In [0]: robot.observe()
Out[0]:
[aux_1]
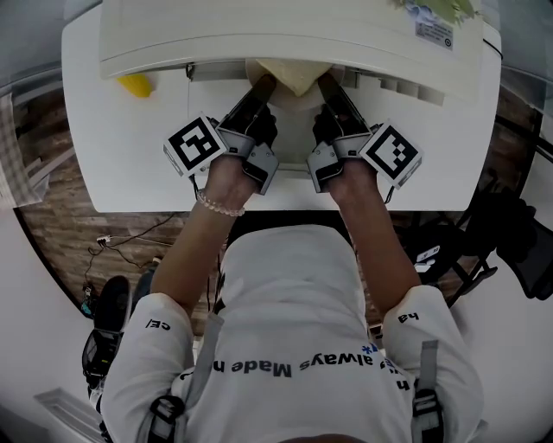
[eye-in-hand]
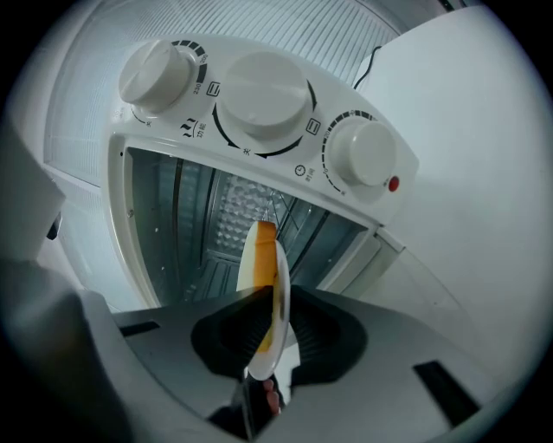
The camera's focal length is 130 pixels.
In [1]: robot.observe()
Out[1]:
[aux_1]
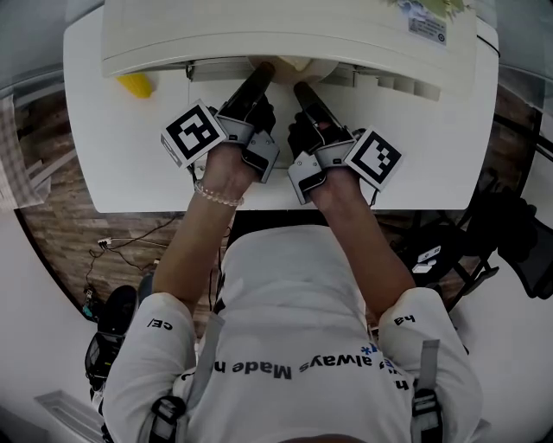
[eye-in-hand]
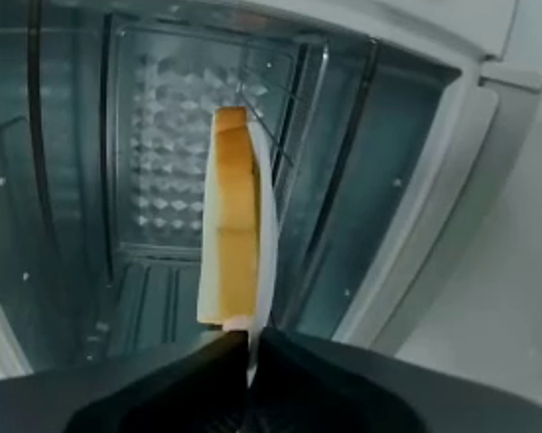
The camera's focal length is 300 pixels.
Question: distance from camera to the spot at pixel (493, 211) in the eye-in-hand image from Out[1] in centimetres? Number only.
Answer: 11.7

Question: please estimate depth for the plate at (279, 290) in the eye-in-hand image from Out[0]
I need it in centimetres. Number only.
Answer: 9.8

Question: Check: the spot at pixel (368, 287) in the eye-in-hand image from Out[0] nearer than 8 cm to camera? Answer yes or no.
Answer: no

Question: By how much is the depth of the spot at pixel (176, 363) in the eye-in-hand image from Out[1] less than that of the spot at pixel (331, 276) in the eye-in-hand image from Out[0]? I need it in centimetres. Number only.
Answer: 5.3

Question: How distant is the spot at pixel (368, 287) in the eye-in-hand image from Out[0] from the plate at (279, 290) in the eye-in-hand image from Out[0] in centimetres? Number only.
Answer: 9.3

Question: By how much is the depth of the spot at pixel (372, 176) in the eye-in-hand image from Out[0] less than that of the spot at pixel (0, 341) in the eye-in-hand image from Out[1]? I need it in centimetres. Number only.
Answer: 8.8

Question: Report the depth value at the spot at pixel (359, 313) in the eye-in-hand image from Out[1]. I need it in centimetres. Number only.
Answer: 16.5

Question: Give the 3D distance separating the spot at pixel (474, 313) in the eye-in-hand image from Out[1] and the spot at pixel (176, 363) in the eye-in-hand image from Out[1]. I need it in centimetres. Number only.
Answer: 13.0

